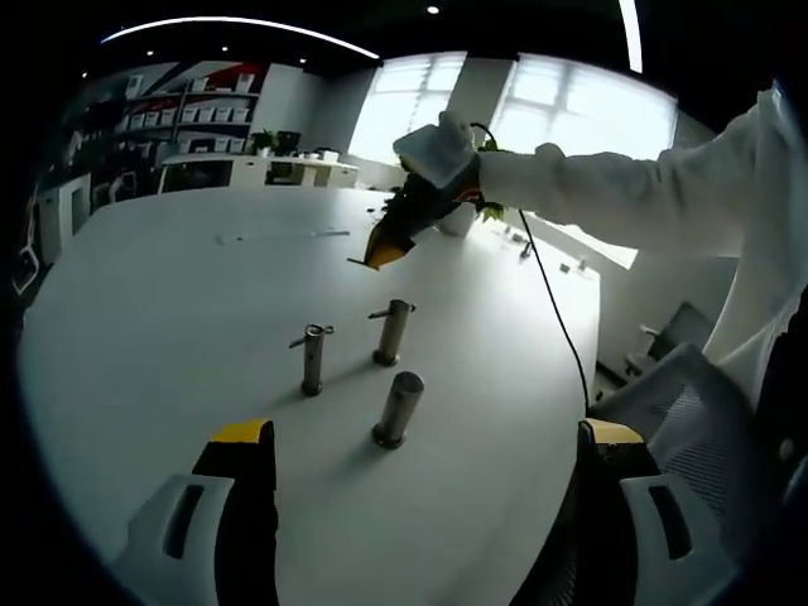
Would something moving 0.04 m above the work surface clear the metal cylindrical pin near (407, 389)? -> No.
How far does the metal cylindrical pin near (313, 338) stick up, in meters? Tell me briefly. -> It's 0.062 m tall.
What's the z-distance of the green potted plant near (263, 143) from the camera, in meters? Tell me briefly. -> 2.325 m, roughly.
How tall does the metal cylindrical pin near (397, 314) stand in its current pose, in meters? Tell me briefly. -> Its top is 0.065 m up.
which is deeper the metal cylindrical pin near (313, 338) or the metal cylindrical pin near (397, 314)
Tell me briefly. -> The metal cylindrical pin near (397, 314).
